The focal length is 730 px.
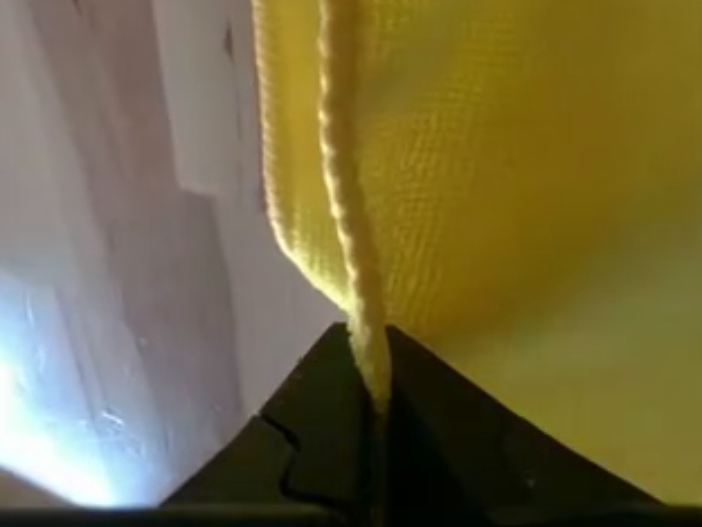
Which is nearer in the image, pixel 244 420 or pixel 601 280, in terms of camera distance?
pixel 601 280

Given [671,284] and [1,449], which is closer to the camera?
[671,284]

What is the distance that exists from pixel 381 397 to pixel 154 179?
0.112 m

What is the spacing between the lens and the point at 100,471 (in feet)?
0.901

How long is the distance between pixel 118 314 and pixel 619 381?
0.466ft

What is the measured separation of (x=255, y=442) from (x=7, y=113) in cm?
15.7

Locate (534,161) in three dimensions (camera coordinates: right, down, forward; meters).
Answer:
(0.030, -0.017, 0.123)

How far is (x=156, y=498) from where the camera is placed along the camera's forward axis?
26.5 centimetres

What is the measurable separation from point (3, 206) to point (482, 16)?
6.31 inches

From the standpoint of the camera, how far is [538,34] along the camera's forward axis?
11.5 centimetres

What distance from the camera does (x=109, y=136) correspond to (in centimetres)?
17.8

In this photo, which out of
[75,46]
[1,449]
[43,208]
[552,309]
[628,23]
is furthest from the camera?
[1,449]

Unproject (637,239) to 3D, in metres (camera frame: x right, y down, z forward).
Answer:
(0.048, -0.004, 0.126)

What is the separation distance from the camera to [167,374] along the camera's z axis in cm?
22.1

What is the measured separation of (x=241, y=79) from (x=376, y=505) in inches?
3.83

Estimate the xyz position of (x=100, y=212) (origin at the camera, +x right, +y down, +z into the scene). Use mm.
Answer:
(-69, -14, 195)

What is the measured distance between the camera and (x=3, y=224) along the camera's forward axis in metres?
0.217

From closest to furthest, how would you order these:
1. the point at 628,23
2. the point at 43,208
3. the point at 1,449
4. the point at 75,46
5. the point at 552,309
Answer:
the point at 628,23, the point at 552,309, the point at 75,46, the point at 43,208, the point at 1,449

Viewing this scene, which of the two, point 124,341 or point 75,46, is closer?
point 75,46

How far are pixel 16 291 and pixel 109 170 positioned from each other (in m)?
0.076

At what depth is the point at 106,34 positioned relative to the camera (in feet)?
0.528

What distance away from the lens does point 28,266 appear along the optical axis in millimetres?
223

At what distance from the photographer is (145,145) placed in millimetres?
174
